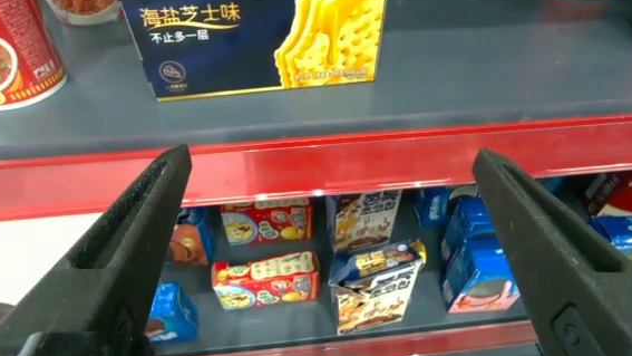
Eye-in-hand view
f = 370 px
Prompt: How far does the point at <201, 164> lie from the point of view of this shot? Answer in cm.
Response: 23.1 cm

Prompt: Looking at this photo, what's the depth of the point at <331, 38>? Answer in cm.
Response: 24.5 cm

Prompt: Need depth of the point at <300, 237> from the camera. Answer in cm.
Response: 63.1 cm

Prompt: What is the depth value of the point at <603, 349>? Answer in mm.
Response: 73 mm

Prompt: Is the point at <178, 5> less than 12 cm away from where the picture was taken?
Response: no

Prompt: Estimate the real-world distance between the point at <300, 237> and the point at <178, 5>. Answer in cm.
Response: 47.0 cm

